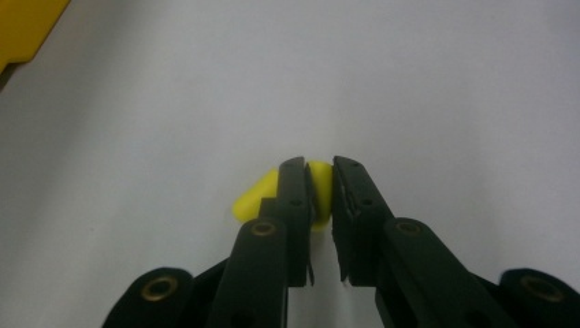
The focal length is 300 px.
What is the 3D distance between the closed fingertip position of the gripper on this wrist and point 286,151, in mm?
26

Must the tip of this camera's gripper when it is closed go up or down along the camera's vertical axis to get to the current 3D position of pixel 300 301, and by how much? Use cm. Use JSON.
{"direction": "down", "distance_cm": 4.3}

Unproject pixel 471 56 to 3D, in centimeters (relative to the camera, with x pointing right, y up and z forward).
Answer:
(9.2, 5.5, 14.9)

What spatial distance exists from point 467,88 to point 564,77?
0.048 m

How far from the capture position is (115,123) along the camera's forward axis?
0.141 metres

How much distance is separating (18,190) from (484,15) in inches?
9.63

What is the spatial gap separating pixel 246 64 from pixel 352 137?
0.215 ft

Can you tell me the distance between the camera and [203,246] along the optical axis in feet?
0.388

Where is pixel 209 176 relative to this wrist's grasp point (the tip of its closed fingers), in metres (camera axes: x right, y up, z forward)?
(-0.045, 0.002, 0.016)

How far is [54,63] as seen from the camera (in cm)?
15.6

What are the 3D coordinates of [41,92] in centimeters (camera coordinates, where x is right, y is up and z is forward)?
(-12.6, 3.6, 14.9)

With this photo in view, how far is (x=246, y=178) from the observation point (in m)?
0.128

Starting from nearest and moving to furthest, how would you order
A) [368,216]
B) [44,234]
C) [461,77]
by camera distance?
[368,216]
[44,234]
[461,77]

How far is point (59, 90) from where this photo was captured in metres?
0.149

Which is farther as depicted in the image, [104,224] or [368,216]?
[104,224]

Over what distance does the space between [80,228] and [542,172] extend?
7.72 inches

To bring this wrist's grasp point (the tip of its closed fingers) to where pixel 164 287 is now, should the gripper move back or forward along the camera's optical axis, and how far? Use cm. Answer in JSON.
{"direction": "back", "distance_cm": 5.6}

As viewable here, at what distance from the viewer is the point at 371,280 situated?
69 millimetres

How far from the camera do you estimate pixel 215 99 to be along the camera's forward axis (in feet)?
0.473

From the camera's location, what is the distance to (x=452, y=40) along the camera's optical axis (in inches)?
6.06

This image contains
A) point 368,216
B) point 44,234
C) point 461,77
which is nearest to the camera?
point 368,216

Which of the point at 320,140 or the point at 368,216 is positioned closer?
the point at 368,216

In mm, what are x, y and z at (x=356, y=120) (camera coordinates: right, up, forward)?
(30, 20, 137)

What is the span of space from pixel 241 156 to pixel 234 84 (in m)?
0.040

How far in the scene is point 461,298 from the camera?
0.046 m

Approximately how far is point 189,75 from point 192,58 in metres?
0.011

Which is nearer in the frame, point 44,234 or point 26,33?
point 44,234
